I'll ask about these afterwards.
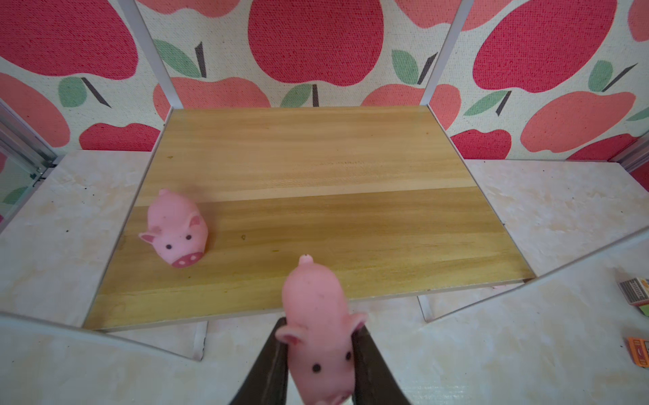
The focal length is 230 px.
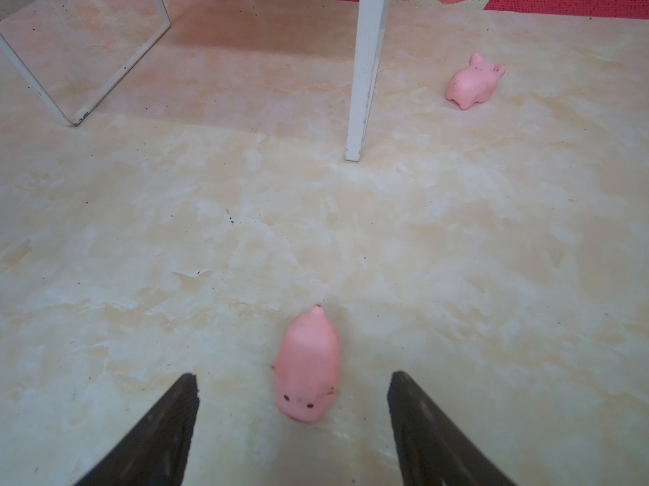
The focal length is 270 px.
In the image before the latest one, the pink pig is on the left.
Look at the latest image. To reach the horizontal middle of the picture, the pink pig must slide left.
